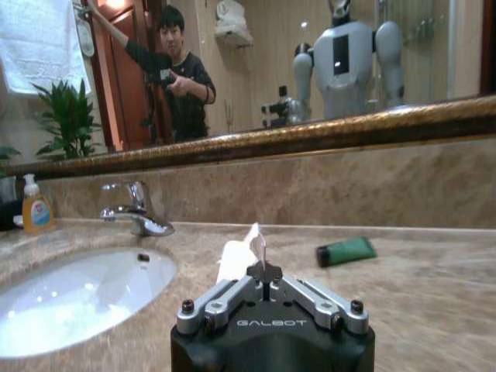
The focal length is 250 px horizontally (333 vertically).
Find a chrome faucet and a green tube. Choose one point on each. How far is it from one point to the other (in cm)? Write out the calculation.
Chrome faucet: pixel (147, 225), depth ≈ 67.3 cm
Green tube: pixel (357, 248), depth ≈ 42.7 cm
Difference across the image ≈ 45.6 cm
Depth difference = 67.3 - 42.7 = 24.6 cm
Distance = √(difference across the image² + depth difference²) = √(45.6² + 24.6²) = 51.8 cm
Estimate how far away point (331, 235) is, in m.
0.527
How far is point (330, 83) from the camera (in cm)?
127.8
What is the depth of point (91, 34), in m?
1.659
